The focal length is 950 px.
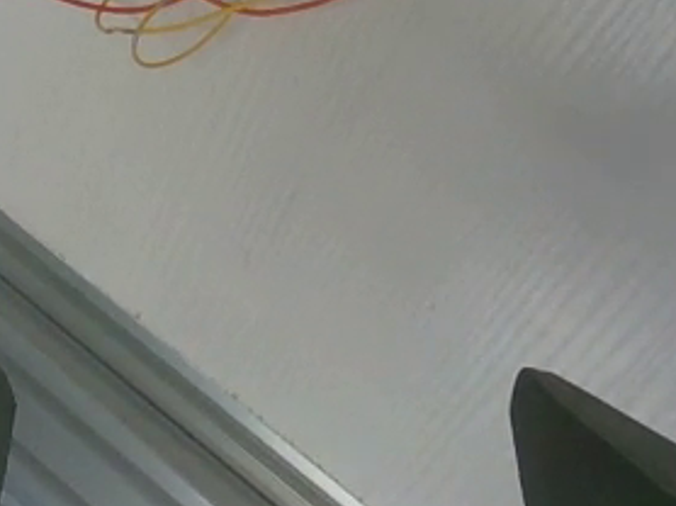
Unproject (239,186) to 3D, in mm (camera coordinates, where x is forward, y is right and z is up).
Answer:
(306, -32, 22)

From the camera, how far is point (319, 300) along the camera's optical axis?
30.5 centimetres

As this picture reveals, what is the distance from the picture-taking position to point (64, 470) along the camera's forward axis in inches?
14.21

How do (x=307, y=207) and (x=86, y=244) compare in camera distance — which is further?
(x=86, y=244)

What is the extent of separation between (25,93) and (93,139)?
0.032 meters

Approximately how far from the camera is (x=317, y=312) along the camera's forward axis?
0.306 m

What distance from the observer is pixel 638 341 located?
273 mm

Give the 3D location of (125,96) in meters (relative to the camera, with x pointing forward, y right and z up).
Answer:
(0.315, -0.072, 0.053)

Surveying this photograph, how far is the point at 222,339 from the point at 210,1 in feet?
0.364

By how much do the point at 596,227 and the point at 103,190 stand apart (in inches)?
6.46

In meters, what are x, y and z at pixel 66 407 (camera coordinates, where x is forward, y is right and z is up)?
(0.354, -0.104, -0.059)

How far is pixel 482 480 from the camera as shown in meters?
0.299

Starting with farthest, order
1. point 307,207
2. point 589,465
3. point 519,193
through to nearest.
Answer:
point 307,207 > point 519,193 > point 589,465

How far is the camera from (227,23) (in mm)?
296

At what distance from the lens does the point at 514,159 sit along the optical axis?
27.4cm

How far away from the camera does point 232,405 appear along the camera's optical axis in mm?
326

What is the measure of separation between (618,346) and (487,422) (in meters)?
0.046

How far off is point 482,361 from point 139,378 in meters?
0.126

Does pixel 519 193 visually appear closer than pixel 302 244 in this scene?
Yes

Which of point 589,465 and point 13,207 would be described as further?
point 13,207

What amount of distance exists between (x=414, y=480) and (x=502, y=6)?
0.487 ft

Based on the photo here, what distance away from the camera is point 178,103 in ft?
1.009

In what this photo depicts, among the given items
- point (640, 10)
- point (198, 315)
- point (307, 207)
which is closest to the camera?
point (640, 10)
